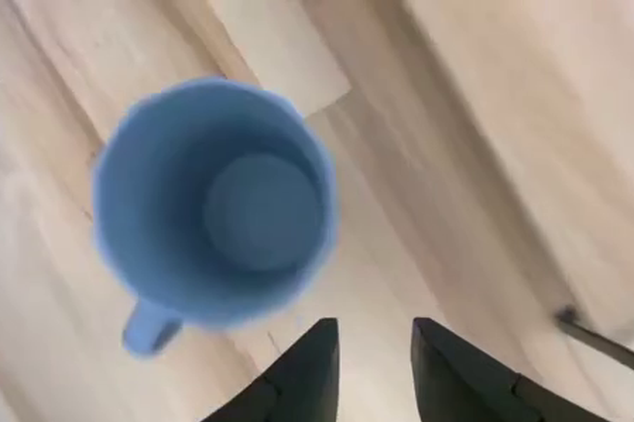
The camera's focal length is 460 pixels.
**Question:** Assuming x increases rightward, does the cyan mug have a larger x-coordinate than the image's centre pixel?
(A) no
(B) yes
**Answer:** (A) no

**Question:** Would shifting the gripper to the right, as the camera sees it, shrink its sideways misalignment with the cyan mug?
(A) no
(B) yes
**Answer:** (A) no

